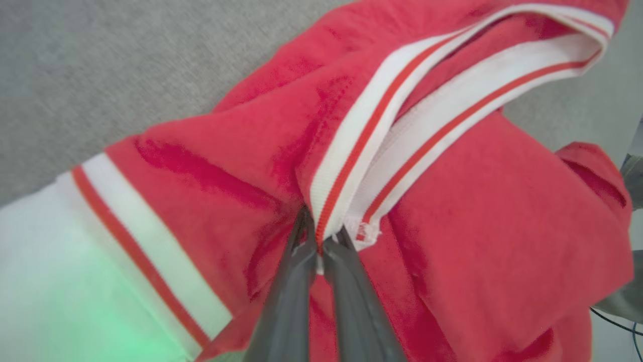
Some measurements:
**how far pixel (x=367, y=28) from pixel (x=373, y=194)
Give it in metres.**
0.075m

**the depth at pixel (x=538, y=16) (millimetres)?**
106mm

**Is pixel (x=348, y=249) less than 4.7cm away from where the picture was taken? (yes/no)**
no

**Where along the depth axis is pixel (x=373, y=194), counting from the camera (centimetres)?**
9.8cm

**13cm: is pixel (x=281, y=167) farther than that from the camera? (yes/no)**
no

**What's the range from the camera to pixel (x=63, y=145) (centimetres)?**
9.4cm

